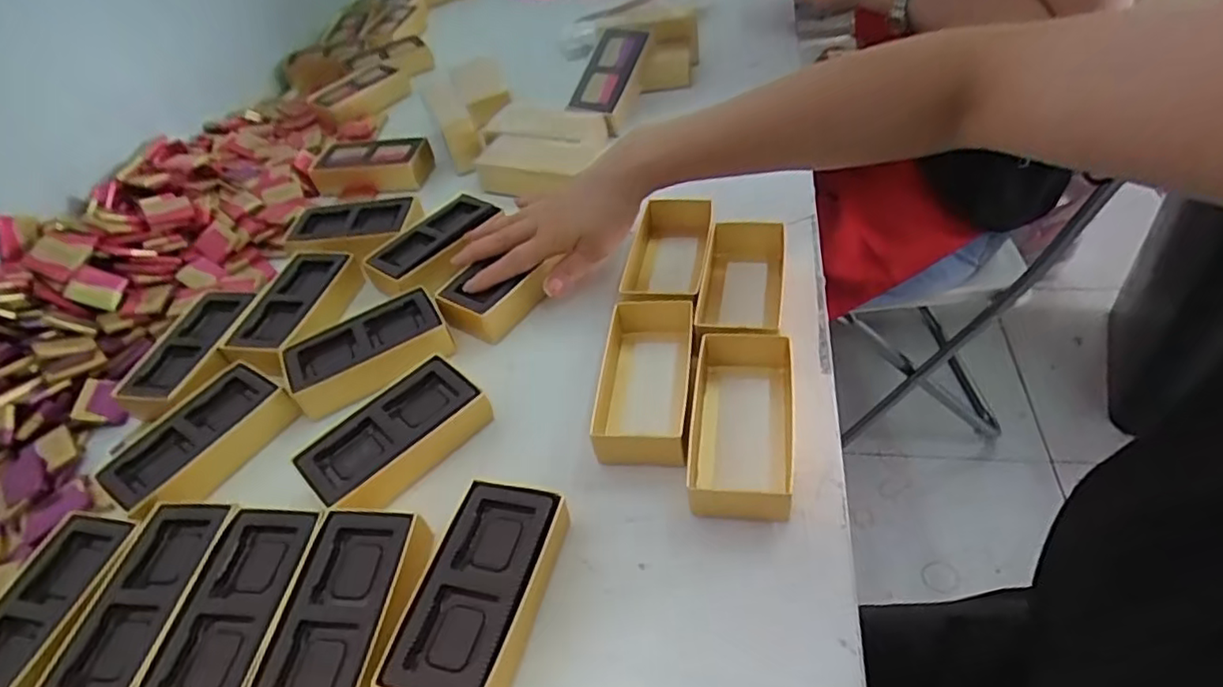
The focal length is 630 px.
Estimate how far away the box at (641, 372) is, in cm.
41.8
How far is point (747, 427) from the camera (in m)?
0.368
